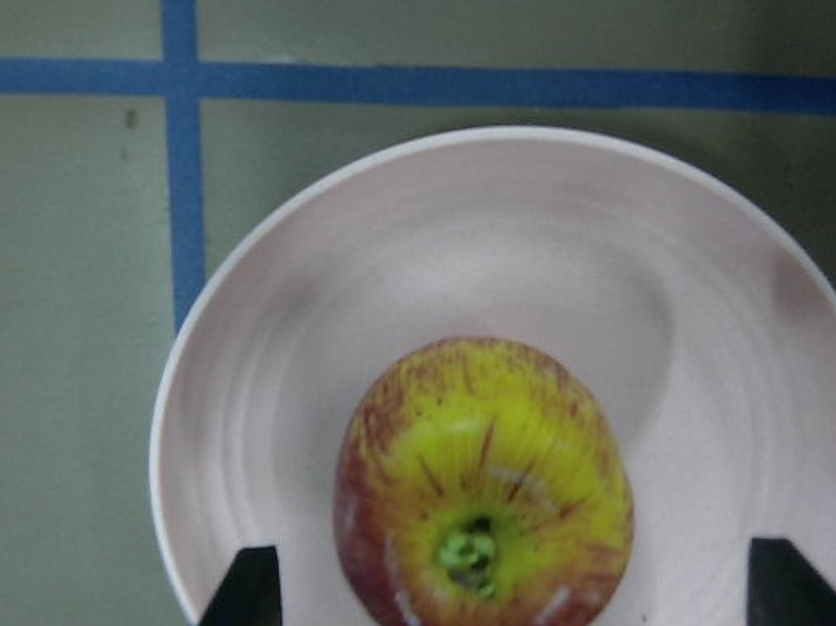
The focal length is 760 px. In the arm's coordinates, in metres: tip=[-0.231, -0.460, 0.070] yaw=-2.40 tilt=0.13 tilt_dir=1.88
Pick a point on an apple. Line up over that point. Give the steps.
Apple: at (485, 506)
Spot straight below the gripper: (507, 561)
Offset right in the picture ≈ -0.005 m
Offset up in the picture ≈ 0.013 m
Picture right, in the arm's axes = (cos(yaw), sin(yaw)) = (cos(-2.40), sin(-2.40)) = (-0.737, -0.675)
Picture up, in the arm's axes = (-sin(yaw), cos(yaw)) = (0.675, -0.737)
Move = offset right × picture right + offset up × picture up = -0.005 × (-0.737, -0.675) + 0.013 × (0.675, -0.737) = (0.012, -0.006) m
New position = tip + move = (-0.231, -0.460) + (0.012, -0.006) = (-0.219, -0.466) m
Distance to move = √(0.012² + (-0.006)²) = 0.013 m
Lined up before moving (within 0.02 m)? 0.013 < 0.02, so yes
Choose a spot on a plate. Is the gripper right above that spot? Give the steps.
Plate: at (581, 244)
Spot straight below the gripper: (507, 561)
Offset right in the picture ≈ 0.022 m
Offset up in the picture ≈ 0.056 m
Picture right, in the arm's axes = (cos(yaw), sin(yaw)) = (cos(-2.40), sin(-2.40)) = (-0.737, -0.675)
Picture up, in the arm's axes = (-sin(yaw), cos(yaw)) = (0.675, -0.737)
Move = offset right × picture right + offset up × picture up = 0.022 × (-0.737, -0.675) + 0.056 × (0.675, -0.737) = (0.022, -0.056) m
New position = tip + move = (-0.231, -0.460) + (0.022, -0.056) = (-0.209, -0.516) m
Distance to move = √(0.022² + (-0.056)²) = 0.060 m
Lined up (within 0.02 m)? 0.060 ≥ 0.02, so no
